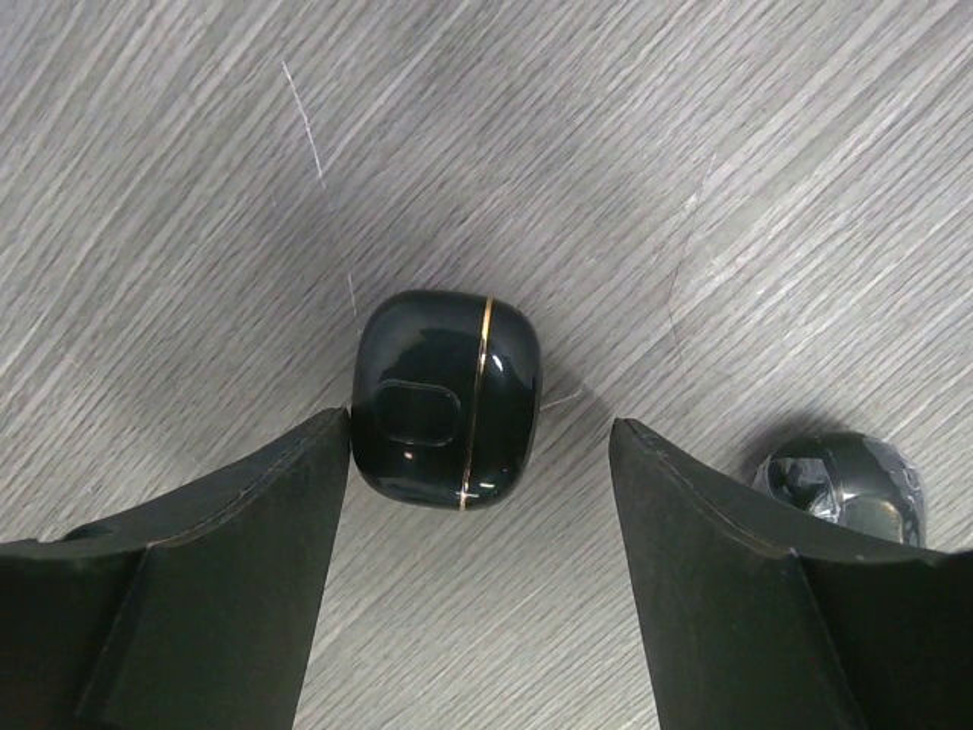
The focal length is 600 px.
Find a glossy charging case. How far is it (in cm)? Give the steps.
Pixel: (447, 368)
Endpoints: (434, 506), (457, 294)
Apparent span = √((457 - 434)² + (506 - 294)²) = 213 px
True span ≈ 5.1 cm
Depth = focal length · true span / apparent span = 600 · 5.1 / 213 = 14.4 cm
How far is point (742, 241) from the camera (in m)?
0.147
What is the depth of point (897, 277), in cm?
14.9
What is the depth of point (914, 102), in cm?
14.0
